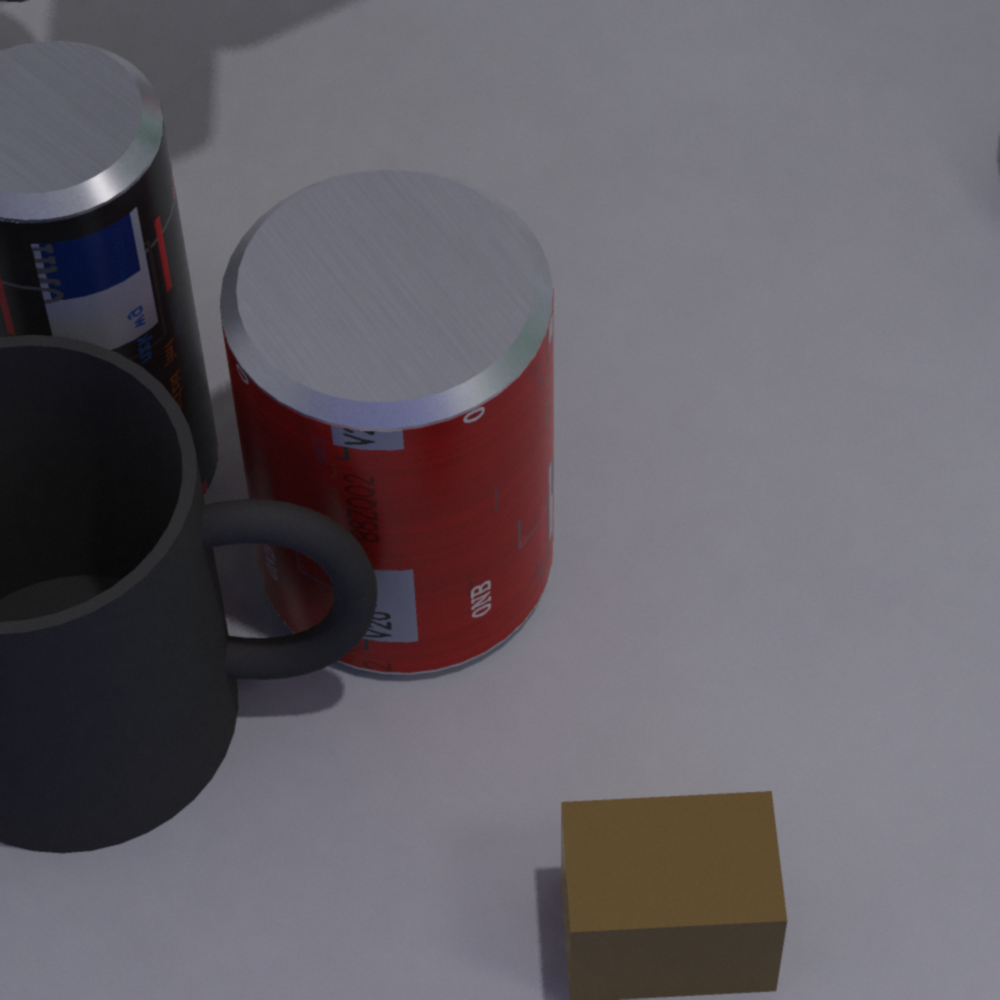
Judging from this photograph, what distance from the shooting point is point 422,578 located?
646 millimetres

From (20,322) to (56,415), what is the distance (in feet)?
0.080

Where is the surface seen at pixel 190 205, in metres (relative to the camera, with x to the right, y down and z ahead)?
(-0.086, -0.082, 0.773)

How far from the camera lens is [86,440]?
650mm

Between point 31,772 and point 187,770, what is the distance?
4.2 centimetres

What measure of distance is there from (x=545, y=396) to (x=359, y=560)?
5.6 cm

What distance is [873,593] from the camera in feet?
2.286

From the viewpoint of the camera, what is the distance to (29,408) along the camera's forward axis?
641 mm

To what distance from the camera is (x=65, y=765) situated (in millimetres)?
625

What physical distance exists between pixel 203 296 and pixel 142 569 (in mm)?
181

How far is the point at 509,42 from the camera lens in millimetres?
806

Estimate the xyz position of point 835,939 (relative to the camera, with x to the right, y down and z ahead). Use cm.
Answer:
(7.7, 10.1, 64.3)

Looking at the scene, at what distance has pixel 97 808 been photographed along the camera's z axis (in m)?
0.644

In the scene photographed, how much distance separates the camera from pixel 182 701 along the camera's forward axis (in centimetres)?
63.3

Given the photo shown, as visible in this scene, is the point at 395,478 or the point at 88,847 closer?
the point at 395,478

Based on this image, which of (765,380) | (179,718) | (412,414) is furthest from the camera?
(765,380)

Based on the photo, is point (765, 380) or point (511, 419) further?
point (765, 380)
